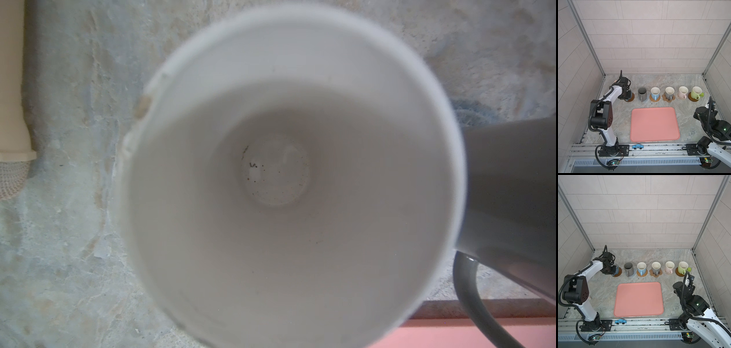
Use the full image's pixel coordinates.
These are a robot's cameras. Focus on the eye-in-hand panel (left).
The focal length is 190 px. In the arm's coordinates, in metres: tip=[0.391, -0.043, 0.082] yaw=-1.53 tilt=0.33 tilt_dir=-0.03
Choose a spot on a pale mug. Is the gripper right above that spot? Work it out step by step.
Pale mug: pixel (289, 181)
Spot straight below the gripper: (268, 232)
Offset right in the picture ≈ 0.015 m
Offset up in the picture ≈ 0.043 m
Picture right, in the arm's axes = (cos(yaw), sin(yaw)) = (cos(-1.53), sin(-1.53)) = (0.041, -0.999)
Picture up, in the arm's axes = (-sin(yaw), cos(yaw)) = (0.999, 0.041)
Move = offset right × picture right + offset up × picture up = 0.015 × (0.041, -0.999) + 0.043 × (0.999, 0.041) = (0.044, -0.013) m
Goal = tip + move = (0.391, -0.043) + (0.044, -0.013) = (0.435, -0.056) m
Length of the move = √(0.044² + (-0.013)²) = 0.046 m
Lined up (within 0.02 m)? 0.046 ≥ 0.02, so no
